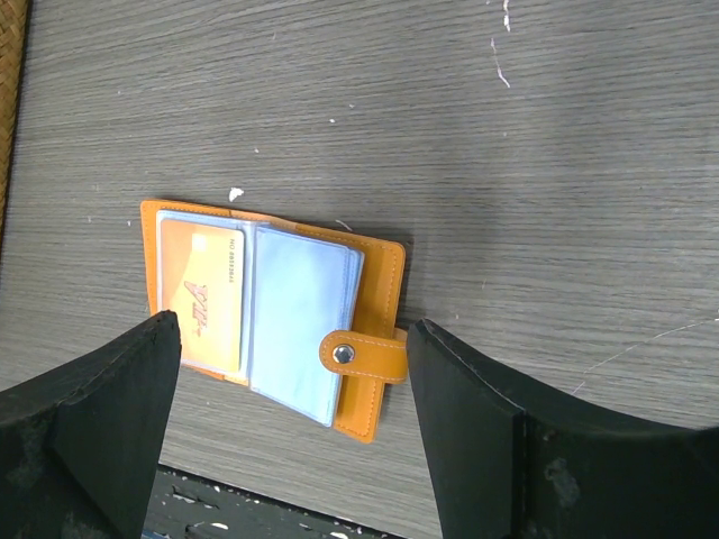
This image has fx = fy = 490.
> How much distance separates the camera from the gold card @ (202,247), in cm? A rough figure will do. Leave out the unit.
27
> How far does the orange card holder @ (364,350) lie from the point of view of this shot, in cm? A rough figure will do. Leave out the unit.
22
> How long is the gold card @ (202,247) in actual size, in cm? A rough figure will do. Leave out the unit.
9
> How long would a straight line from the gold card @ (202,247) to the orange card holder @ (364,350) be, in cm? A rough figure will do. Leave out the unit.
11
